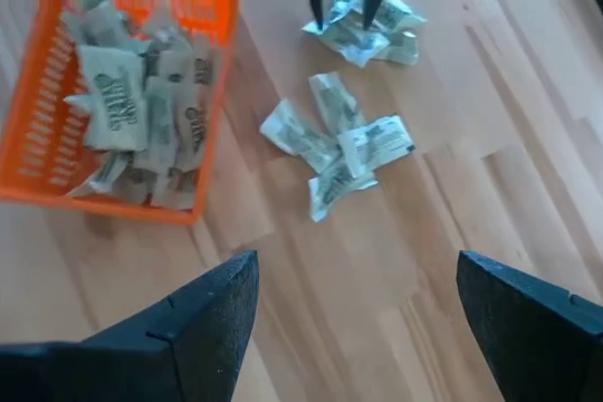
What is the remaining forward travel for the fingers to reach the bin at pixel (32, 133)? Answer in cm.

12.0 centimetres.

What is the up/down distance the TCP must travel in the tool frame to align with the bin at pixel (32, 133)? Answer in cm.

Up by 1.9 centimetres.

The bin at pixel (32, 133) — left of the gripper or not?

Yes.

